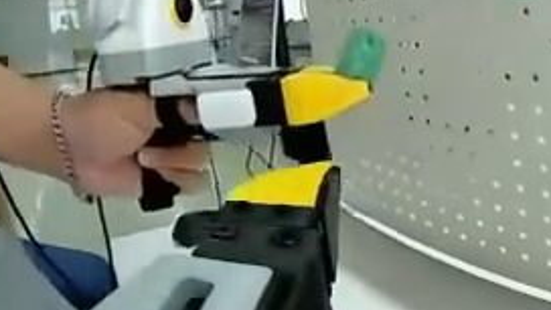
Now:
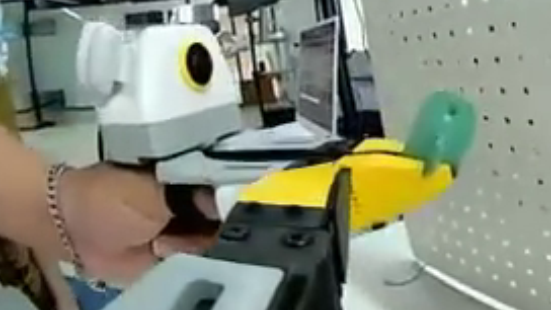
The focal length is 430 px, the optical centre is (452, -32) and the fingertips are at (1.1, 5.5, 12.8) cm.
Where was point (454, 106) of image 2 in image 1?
[372, 36]
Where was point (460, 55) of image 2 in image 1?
[397, 14]
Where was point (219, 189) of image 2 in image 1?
[200, 96]
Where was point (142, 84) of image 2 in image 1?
[142, 18]
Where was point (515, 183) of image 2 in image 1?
[445, 131]
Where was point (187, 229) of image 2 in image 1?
[169, 141]
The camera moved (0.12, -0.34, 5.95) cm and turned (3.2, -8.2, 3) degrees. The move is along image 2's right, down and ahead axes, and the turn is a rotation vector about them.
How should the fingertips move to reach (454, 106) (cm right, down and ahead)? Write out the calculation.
Match in image 1: (372, 36)
Lens distortion: too large to triangulate
Depth ≈ 17.1 cm
Right of the camera ≈ 0.1 cm
Down from the camera ≈ 5.7 cm
From the fingertips = (right, down, depth) - fingertips = (0.1, 5.7, 17.1) - (1.1, 5.5, 12.8) = (-1.0, 0.2, 4.3) cm
If I closed now, would that point be between the fingertips? no
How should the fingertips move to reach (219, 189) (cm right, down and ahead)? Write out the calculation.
Match in image 1: (200, 96)
Lens distortion: too large to triangulate
Depth ≈ 13.9 cm
Right of the camera ≈ -9.5 cm
Down from the camera ≈ 9.0 cm
From the fingertips = (right, down, depth) - fingertips = (-9.5, 9.0, 13.9) - (1.1, 5.5, 12.8) = (-10.6, 3.5, 1.1) cm
If I closed now, would that point be between the fingertips? no
